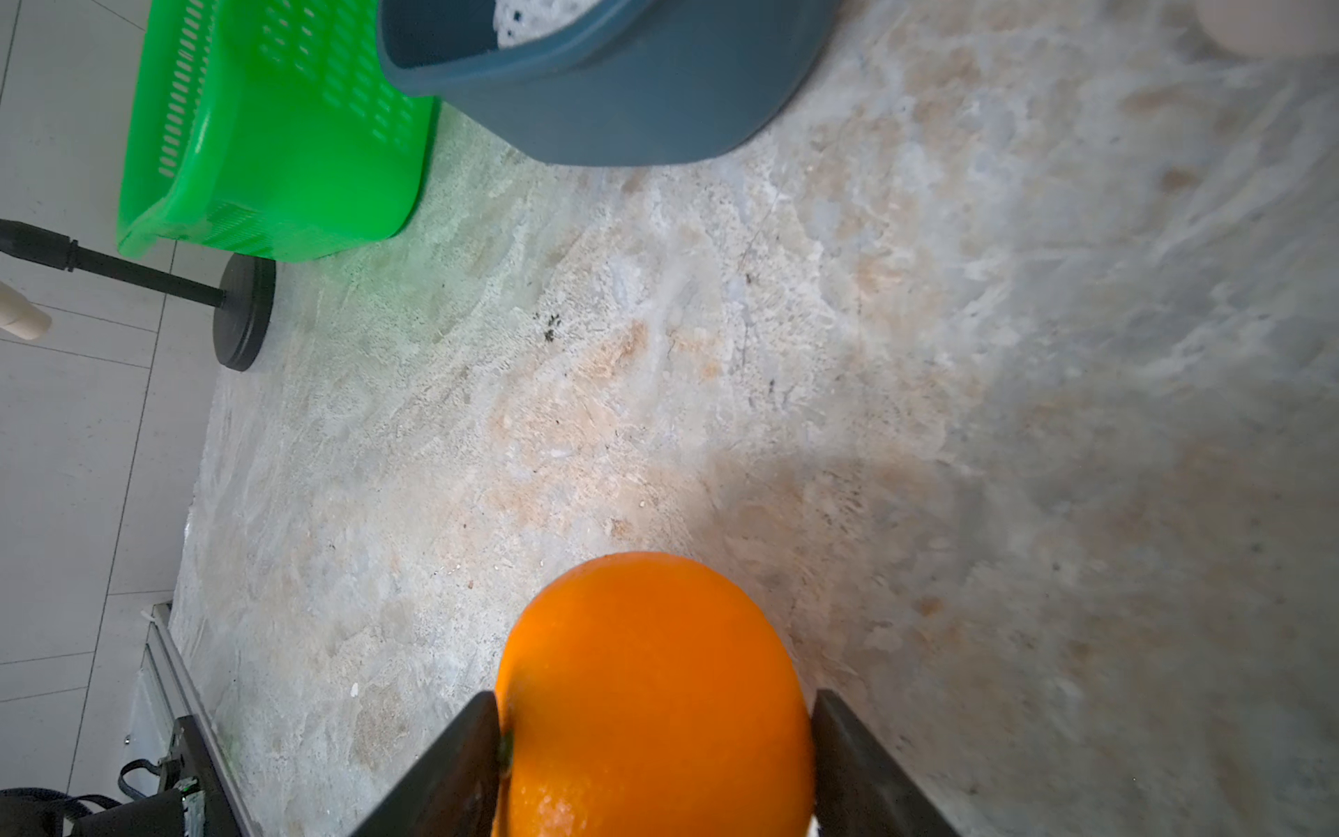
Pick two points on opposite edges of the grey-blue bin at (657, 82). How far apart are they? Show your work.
True size ≈ 13.2 cm
Opposite edges: (390, 83), (800, 83)
Apparent size = 800 - 390 = 410 px
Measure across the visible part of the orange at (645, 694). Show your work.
True size ≈ 5.7 cm
Opposite edges: (497, 694), (802, 694)
Apparent size = 802 - 497 = 305 px
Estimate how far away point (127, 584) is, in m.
0.550
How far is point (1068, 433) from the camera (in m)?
0.099
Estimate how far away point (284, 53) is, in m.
0.206
